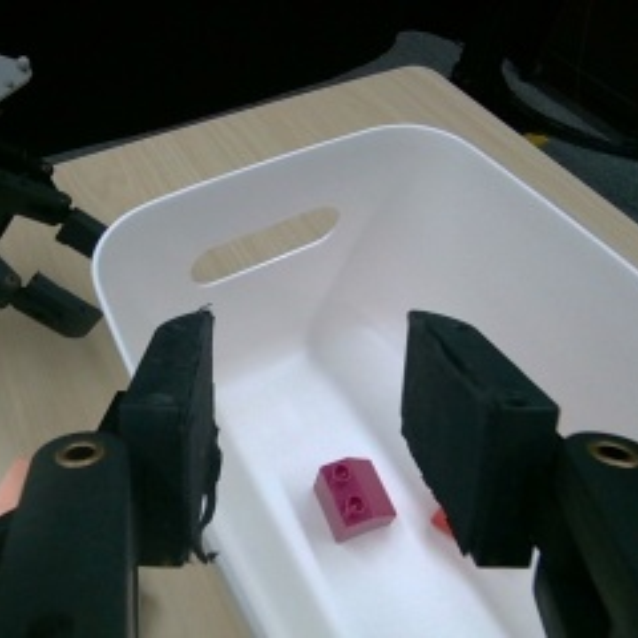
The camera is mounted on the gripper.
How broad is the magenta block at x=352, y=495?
3.2 centimetres

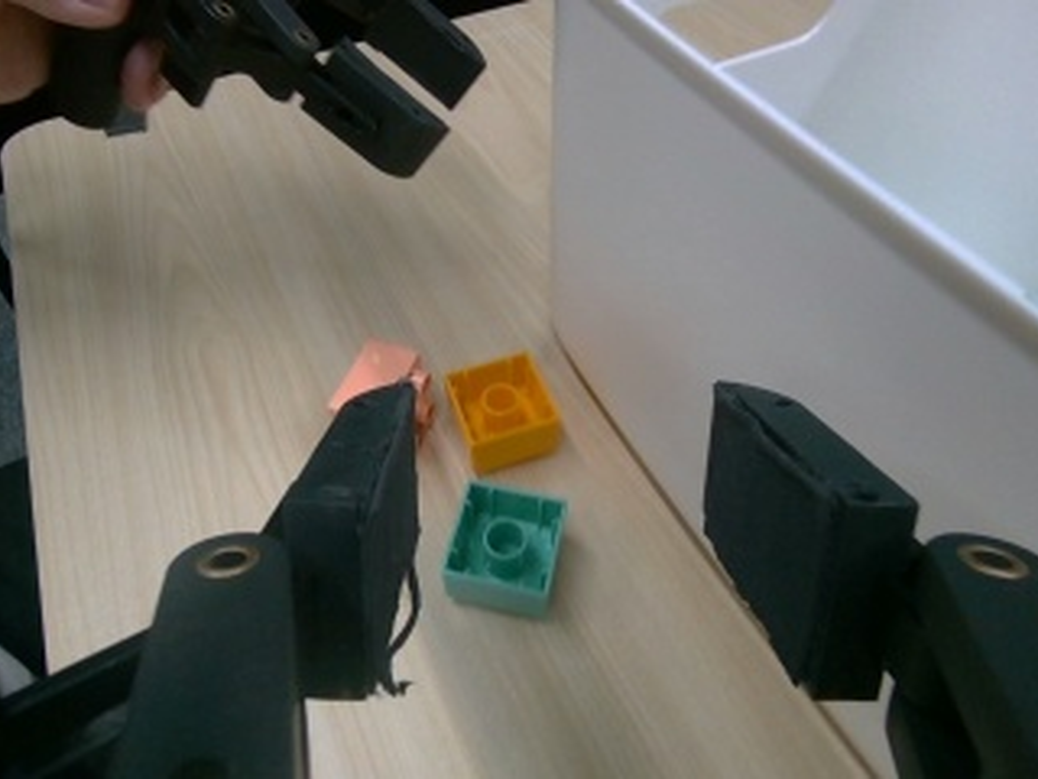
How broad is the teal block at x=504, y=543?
3.2 centimetres

